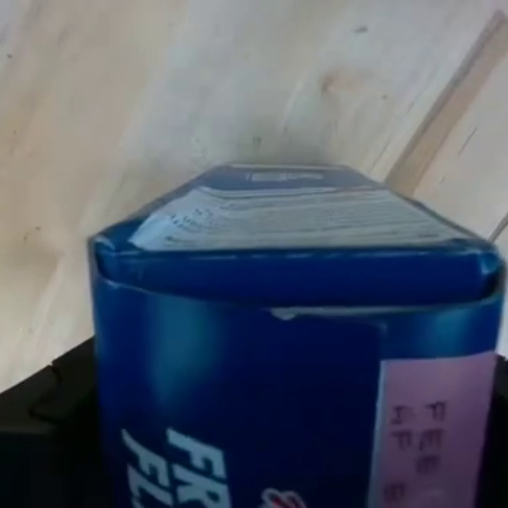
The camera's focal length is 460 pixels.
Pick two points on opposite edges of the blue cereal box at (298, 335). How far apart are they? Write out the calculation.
Physical span ~ 4.8 cm
Opposite edges: (95, 335), (497, 335)
Span in pixels = 497 - 95 = 402 px
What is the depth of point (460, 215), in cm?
16.1
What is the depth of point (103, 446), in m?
0.064
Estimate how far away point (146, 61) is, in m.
0.154
